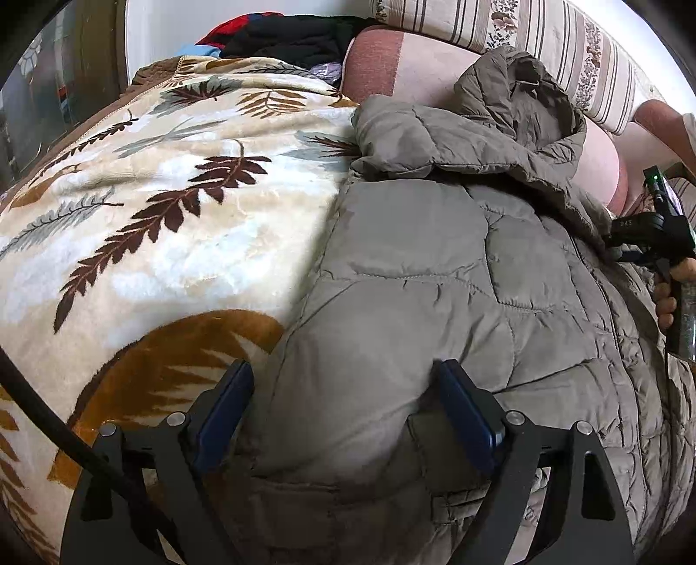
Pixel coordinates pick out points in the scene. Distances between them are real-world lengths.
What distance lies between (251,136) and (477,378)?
11.21 inches

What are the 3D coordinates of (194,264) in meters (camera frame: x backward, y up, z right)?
(-0.138, 0.015, -0.089)

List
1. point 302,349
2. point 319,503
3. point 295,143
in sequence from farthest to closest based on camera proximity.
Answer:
point 295,143 → point 302,349 → point 319,503

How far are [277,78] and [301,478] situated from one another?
51.5cm

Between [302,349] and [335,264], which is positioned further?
[335,264]

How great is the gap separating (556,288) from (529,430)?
0.125 meters

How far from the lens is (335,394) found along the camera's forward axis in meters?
0.088

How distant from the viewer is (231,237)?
15.5cm

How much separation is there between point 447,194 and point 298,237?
109mm

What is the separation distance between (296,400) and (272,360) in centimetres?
2.1

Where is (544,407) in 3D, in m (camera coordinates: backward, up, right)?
(-0.087, -0.053, 0.089)

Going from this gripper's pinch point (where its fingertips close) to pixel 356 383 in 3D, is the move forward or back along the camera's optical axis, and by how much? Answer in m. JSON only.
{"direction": "back", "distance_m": 0.040}

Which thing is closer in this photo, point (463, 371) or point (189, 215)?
point (463, 371)

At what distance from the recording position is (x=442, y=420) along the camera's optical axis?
0.280 feet

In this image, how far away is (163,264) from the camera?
13.3 centimetres

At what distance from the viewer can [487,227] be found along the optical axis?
16.2 centimetres

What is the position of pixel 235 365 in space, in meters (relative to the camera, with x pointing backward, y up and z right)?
(-0.098, -0.030, -0.044)

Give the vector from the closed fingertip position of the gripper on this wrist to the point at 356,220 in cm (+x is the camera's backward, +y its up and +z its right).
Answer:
(-1.6, 7.4, 0.6)

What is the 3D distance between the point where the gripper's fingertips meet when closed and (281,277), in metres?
0.058

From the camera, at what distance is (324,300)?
11.3 cm

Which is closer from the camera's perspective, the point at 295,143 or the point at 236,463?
the point at 236,463

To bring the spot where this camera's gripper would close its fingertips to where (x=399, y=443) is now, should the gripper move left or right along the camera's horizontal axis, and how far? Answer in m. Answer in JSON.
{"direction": "right", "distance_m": 0.019}

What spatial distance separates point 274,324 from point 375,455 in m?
0.079

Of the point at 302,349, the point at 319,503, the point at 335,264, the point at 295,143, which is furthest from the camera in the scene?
the point at 295,143

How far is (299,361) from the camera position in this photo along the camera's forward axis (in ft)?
0.320

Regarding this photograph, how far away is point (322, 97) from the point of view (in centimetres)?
35.2

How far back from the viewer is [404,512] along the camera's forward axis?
6.7cm
